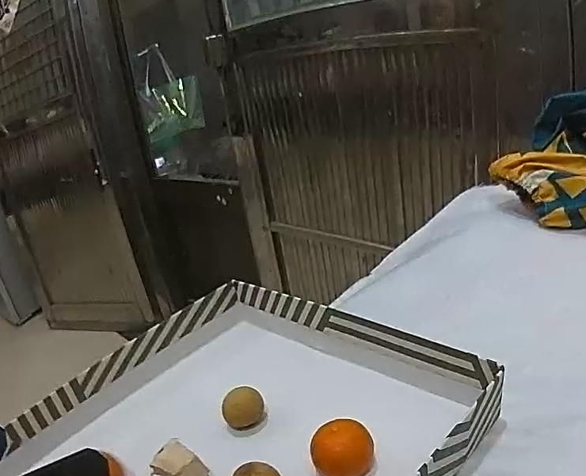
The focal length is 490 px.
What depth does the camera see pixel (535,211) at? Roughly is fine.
The camera is 522 mm from pixel (535,211).
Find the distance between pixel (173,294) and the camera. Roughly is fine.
That's 2069 mm.
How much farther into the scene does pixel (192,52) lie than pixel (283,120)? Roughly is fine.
By about 458 mm.
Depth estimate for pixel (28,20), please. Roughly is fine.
I'd say 1629 mm.
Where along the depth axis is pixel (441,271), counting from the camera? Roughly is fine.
Pixel (441,271) sits about 420 mm away.
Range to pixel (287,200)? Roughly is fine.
Depth: 1194 mm.
